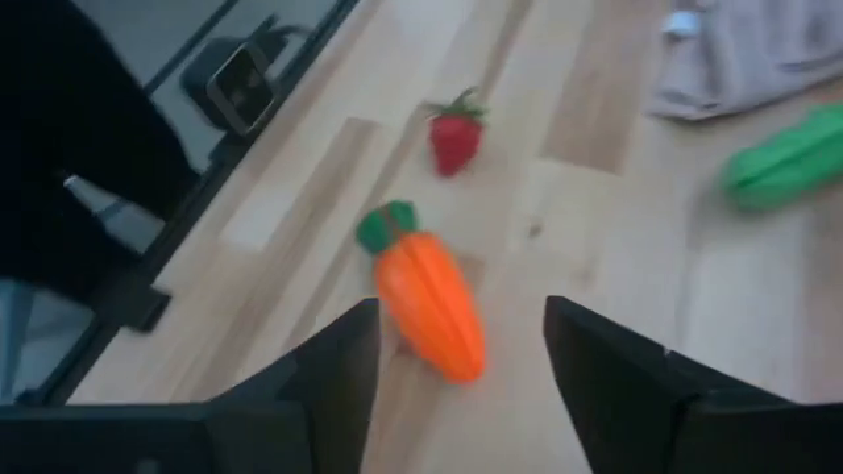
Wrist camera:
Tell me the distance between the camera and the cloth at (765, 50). 24.1 cm, roughly.
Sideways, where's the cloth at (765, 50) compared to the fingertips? Approximately 18.4 cm to the right.
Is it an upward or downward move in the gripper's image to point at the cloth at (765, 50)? Looks like up.
